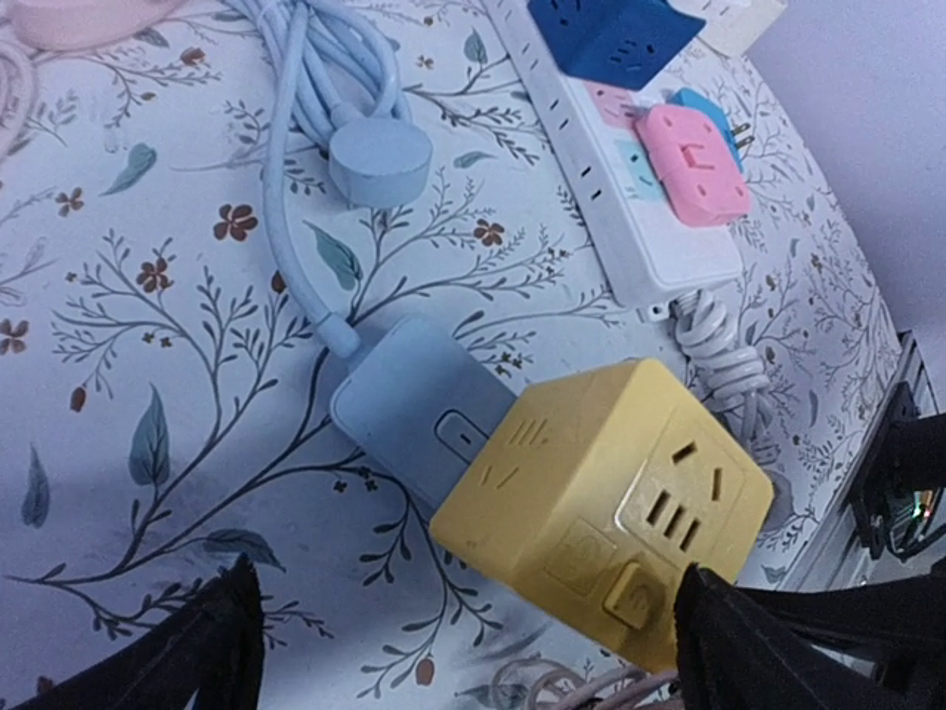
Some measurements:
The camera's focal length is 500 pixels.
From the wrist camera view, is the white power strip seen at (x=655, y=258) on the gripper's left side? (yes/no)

no

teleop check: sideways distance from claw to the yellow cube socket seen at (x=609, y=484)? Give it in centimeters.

Estimate: 2.9 cm right.

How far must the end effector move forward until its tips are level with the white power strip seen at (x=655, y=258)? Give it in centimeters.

14.2 cm from the fingertips.

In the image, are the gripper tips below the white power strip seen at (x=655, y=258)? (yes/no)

Yes.

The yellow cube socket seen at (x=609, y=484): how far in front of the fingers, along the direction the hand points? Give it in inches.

Something like 0.6 in.

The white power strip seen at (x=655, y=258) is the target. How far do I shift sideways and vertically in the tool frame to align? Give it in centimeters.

Shift 8.1 cm right and 3.3 cm up.

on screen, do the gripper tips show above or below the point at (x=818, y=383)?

The gripper tips appear below the point at (x=818, y=383) in the picture.

